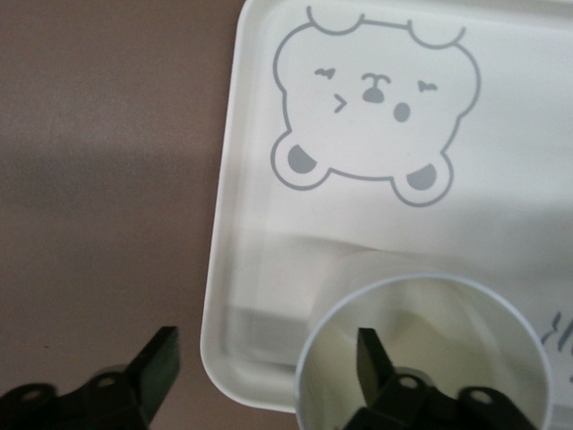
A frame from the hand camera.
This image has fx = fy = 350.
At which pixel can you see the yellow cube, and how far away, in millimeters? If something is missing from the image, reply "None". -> None
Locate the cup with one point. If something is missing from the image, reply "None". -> (420, 357)
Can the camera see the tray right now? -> yes
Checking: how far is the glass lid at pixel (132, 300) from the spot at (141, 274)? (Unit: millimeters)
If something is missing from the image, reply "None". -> None
